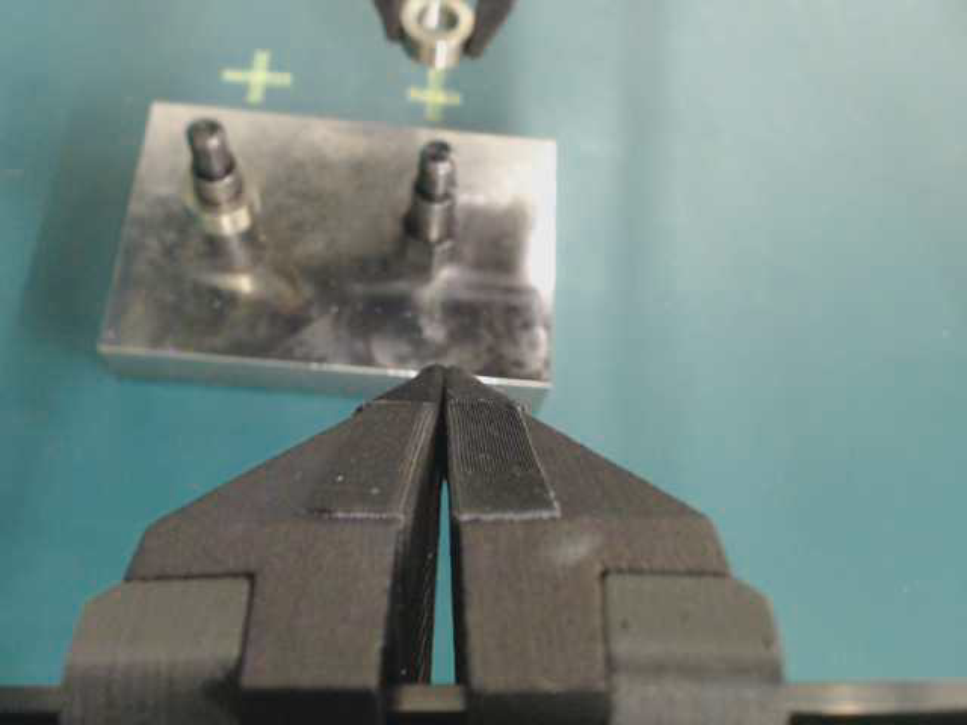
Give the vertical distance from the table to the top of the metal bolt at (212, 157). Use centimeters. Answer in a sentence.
Its top is 8.0 cm up.
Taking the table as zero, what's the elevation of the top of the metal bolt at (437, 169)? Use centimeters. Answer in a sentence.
Its top is 8.1 cm up.
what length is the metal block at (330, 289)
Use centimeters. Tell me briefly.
15.0 cm end to end.
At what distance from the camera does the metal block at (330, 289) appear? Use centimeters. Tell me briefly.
Roughly 32.9 cm from the viewpoint.
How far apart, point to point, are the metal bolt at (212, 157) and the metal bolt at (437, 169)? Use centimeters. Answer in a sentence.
I'd say 6.8 cm.
